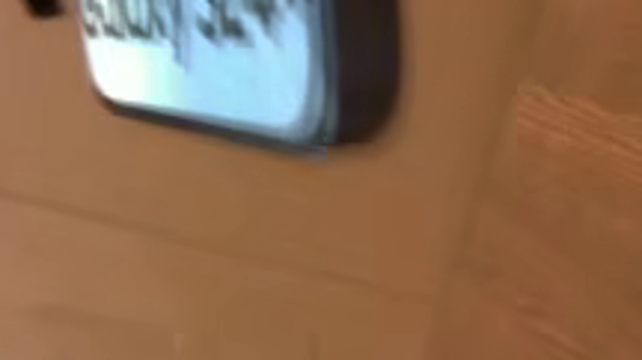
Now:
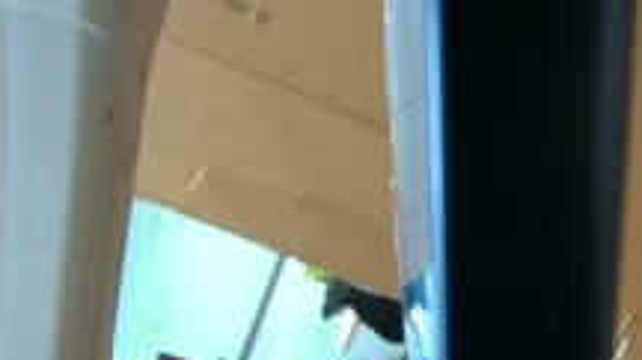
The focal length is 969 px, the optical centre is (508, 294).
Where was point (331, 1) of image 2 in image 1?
[38, 96]
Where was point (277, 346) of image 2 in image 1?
out of view
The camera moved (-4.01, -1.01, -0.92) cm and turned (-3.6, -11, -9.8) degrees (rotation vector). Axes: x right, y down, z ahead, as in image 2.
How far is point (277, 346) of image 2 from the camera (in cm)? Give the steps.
Match in image 1: out of view, so can't triangulate
Depth by eye ≈ 427.4 cm
